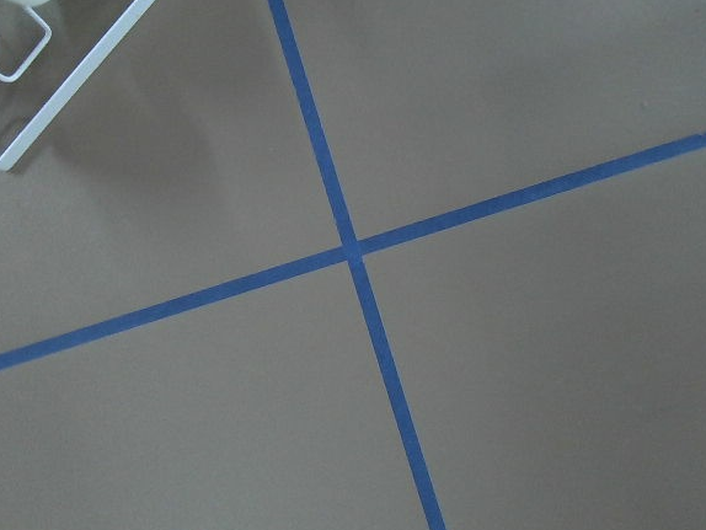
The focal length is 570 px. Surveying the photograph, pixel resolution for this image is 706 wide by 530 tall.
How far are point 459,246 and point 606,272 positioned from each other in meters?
0.09

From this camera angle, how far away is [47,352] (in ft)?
1.23

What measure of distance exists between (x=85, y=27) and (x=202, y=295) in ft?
0.64

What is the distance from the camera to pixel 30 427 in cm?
37.5

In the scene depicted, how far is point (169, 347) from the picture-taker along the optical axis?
0.37m

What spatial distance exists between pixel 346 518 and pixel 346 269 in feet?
0.51

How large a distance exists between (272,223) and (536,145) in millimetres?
176

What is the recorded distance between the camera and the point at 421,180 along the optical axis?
36.5 cm

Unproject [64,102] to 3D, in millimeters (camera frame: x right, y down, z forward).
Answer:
(-190, -107, 379)

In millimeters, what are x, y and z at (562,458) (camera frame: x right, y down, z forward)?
(131, 120, 355)

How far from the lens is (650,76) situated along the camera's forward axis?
1.176 ft

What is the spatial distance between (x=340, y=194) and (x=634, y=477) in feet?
0.84

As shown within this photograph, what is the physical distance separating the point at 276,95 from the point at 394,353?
183 millimetres

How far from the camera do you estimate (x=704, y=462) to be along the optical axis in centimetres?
34.9

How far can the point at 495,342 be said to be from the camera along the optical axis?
359 mm

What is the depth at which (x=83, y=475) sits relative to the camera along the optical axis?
14.65 inches

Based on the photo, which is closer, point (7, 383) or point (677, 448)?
point (677, 448)

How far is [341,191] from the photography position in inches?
14.47

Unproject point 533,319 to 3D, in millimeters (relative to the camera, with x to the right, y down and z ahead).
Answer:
(113, 34, 358)
